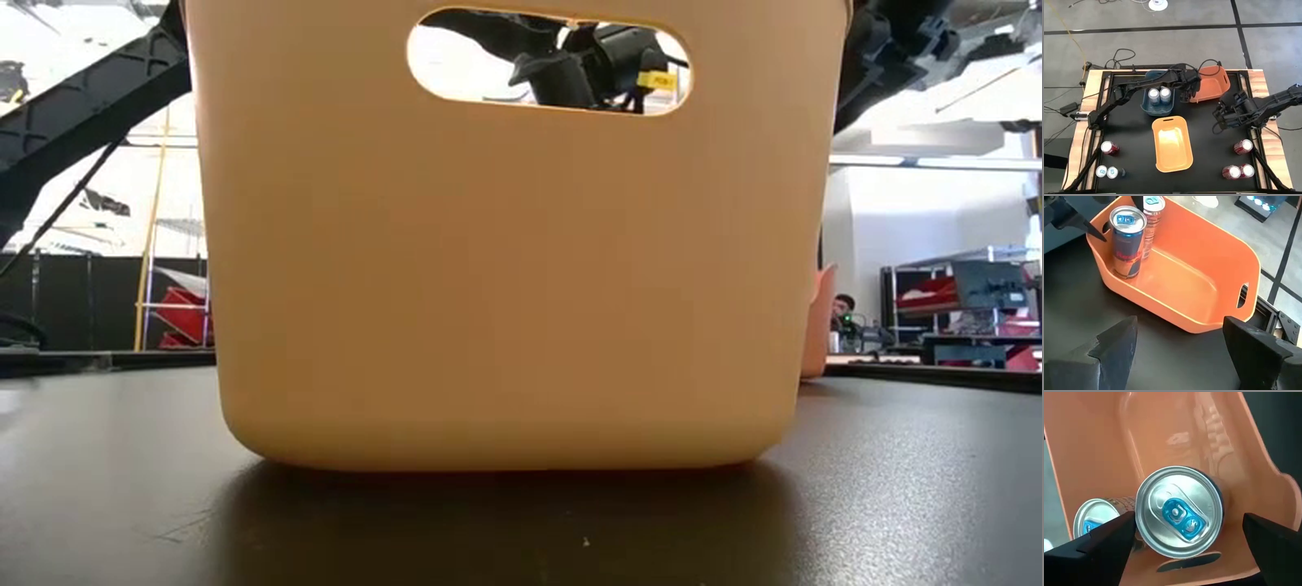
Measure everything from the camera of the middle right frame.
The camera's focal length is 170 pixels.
Not the pixel distance, the real one: how far is the orange bin near (1204,293) from the point at (1248,212)? Approx. 243.4 centimeters.
Which is further off, the orange bin near (1204,293) or the point at (1174,377)? The orange bin near (1204,293).
Can you tell how far the point at (1180,242) is from the camera? Approx. 38.8 centimeters.
Say which is nearer to the lens: the point at (1223,252) or the point at (1216,208). The point at (1223,252).
